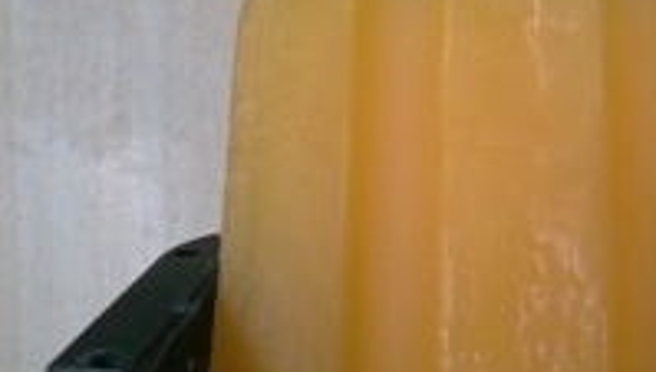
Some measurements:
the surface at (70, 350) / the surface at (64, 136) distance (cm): 17
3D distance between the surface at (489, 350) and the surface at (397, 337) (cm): 1
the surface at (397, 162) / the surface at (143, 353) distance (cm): 3
